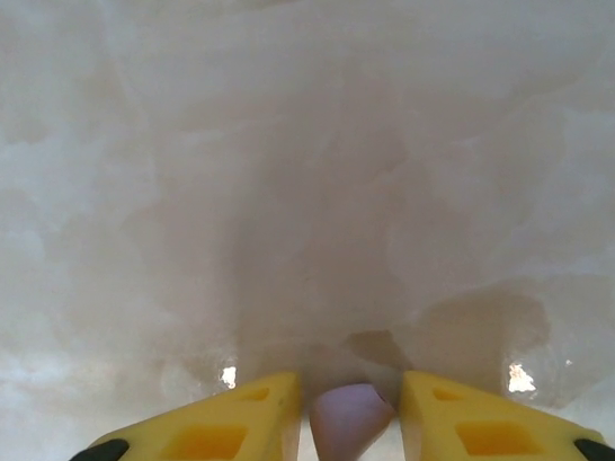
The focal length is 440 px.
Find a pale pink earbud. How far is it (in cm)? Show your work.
Position in the image: (350, 415)
Edges: (310, 416), (368, 447)
Size in pixels = √((368 - 310)² + (447 - 416)²) = 66 px
True size ≈ 1.3 cm
Depth = focal length · true size / size in pixels = 440 · 1.3 / 66 = 8.7 cm
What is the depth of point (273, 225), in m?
0.087
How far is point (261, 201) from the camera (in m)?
0.086
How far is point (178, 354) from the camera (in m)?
0.095
